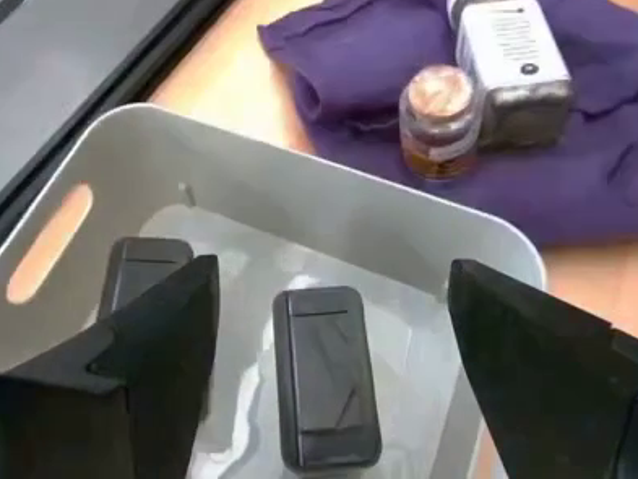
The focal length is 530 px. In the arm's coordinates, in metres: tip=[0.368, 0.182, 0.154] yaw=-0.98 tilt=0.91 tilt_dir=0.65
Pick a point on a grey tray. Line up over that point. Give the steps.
Grey tray: at (75, 203)
Spot straight below the gripper: (324, 368)
Gap right in the image ≈ -0.111 m
Gap up in the image ≈ 0.083 m
Image right, in the arm's axes = (cos(yaw), sin(yaw)) = (cos(-0.98), sin(-0.98)) = (0.557, -0.830)
Image up, in the arm's axes = (-sin(yaw), cos(yaw)) = (0.830, 0.557)
Move = gap right · image right + gap up · image up = -0.111 · (0.557, -0.830) + 0.083 · (0.830, 0.557) = (0.007, 0.138) m
Target = tip + move = (0.368, 0.182) + (0.007, 0.138) = (0.375, 0.320) m
Distance to move = √(0.007² + 0.138²) = 0.138 m
Lined up before moving (within 0.02 m)? 0.138 ≥ 0.02, so no
